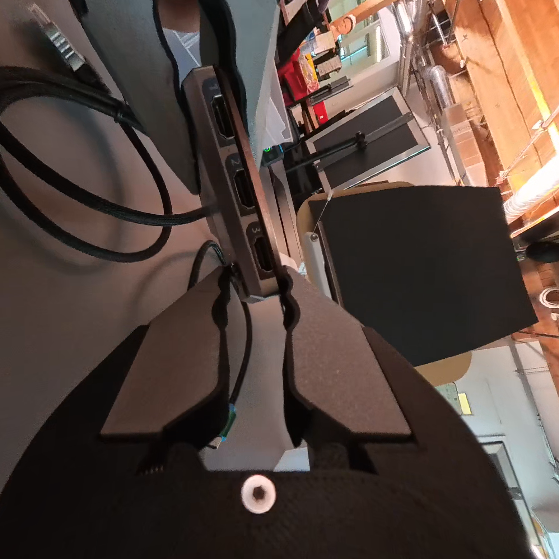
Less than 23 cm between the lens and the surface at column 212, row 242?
no
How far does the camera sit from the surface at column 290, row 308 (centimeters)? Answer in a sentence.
I'd estimate 10.7 cm.
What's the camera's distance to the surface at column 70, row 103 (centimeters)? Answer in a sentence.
It's about 20.3 cm away.
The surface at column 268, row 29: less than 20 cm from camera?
yes
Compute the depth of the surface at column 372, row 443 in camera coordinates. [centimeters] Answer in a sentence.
I'd say 6.2 cm.
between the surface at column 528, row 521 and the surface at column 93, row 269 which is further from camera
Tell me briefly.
Farther: the surface at column 528, row 521
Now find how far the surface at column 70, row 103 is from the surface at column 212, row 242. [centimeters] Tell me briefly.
Somewhere around 16.9 cm.
